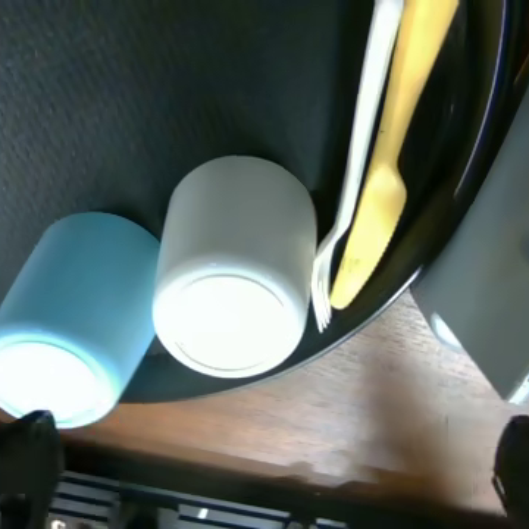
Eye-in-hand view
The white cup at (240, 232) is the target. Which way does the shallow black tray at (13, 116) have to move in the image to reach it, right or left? right
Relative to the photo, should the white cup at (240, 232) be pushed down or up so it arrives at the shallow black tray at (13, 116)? up
